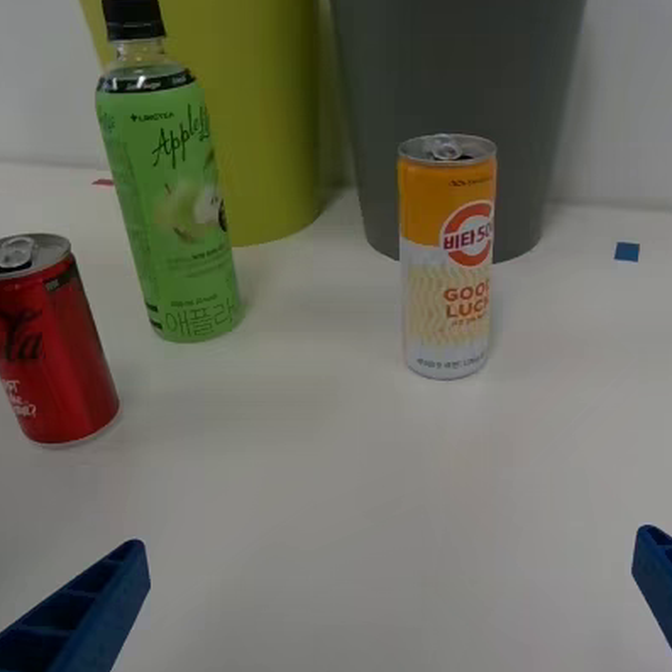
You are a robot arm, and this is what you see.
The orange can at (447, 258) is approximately two inches in width.
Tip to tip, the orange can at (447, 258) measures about five inches.
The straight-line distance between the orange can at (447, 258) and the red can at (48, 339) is eight inches.
